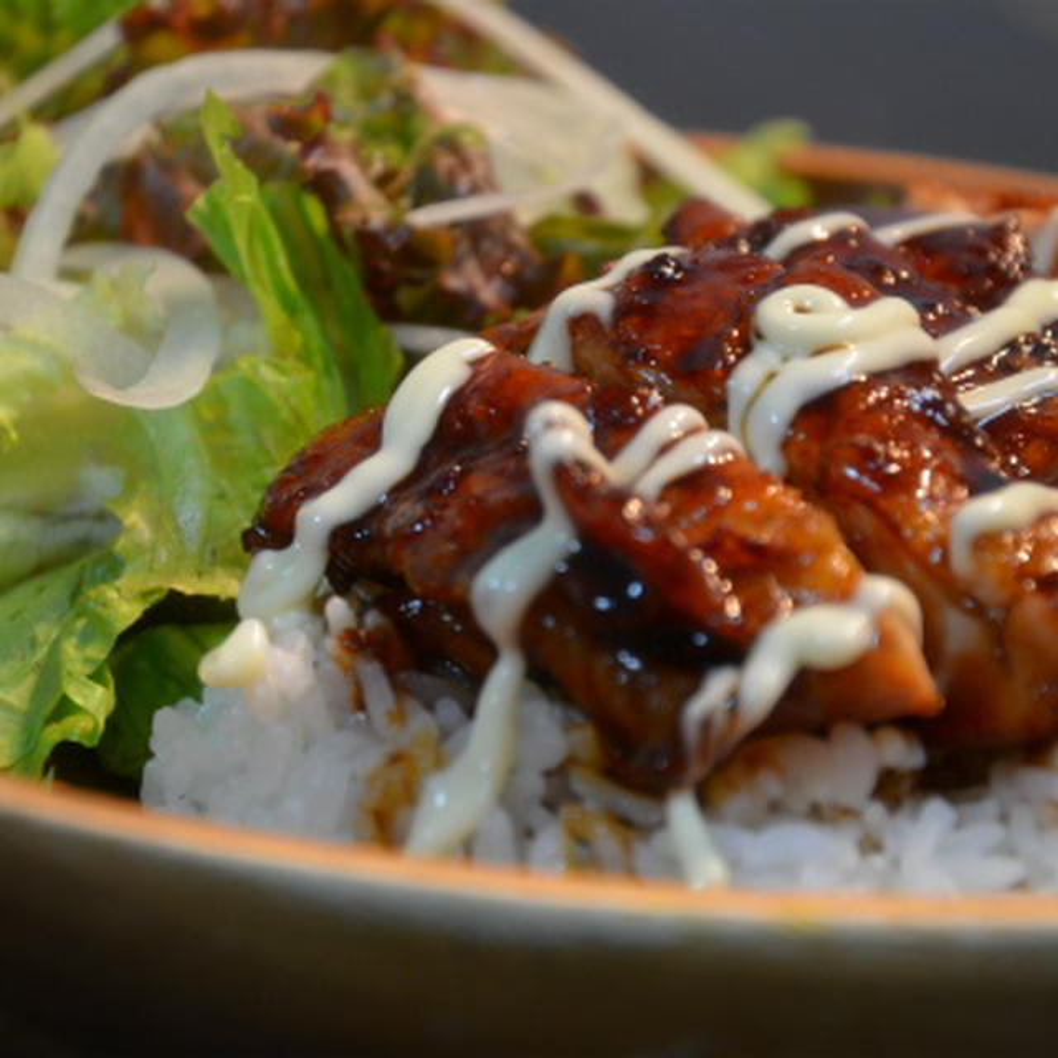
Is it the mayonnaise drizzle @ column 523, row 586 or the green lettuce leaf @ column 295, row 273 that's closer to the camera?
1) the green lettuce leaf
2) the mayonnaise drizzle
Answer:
2) the mayonnaise drizzle
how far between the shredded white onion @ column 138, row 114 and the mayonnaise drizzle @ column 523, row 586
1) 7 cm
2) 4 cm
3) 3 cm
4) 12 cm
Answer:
4) 12 cm
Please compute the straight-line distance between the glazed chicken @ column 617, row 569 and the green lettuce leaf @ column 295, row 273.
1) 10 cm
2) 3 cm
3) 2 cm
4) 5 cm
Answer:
1) 10 cm
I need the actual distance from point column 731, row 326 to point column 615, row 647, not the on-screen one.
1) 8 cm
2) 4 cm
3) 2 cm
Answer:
2) 4 cm
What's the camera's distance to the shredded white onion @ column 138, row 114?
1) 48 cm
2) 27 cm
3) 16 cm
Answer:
2) 27 cm
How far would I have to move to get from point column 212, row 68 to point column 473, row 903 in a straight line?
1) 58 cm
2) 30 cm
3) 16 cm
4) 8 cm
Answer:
3) 16 cm
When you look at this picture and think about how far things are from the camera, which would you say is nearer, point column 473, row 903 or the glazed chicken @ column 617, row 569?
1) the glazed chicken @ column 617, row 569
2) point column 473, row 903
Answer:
2) point column 473, row 903
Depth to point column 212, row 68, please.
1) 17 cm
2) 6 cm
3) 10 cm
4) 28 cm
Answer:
4) 28 cm
